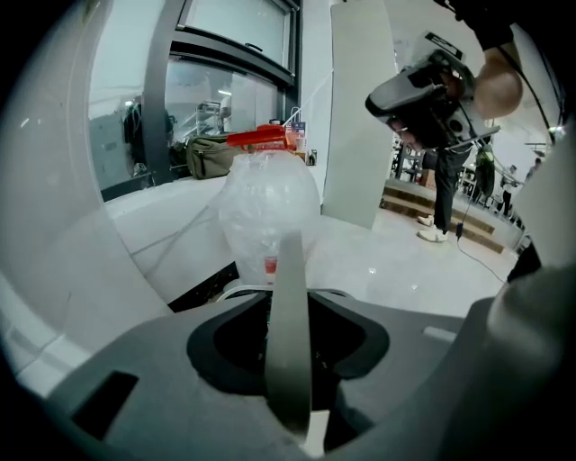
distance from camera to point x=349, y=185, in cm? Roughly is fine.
In camera coordinates, point x=349, y=185 has a depth of 90 centimeters.
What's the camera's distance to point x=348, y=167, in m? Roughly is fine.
Point x=348, y=167 lies at roughly 0.85 meters from the camera.
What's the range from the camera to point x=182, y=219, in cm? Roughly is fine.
Point x=182, y=219 lies at roughly 30 centimeters from the camera.
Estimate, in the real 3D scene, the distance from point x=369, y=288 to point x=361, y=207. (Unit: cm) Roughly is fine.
Straight-line distance, point x=369, y=288 to point x=361, y=207: 61 centimeters.
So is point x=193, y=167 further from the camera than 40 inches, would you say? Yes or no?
no
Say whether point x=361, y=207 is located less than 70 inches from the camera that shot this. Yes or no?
yes
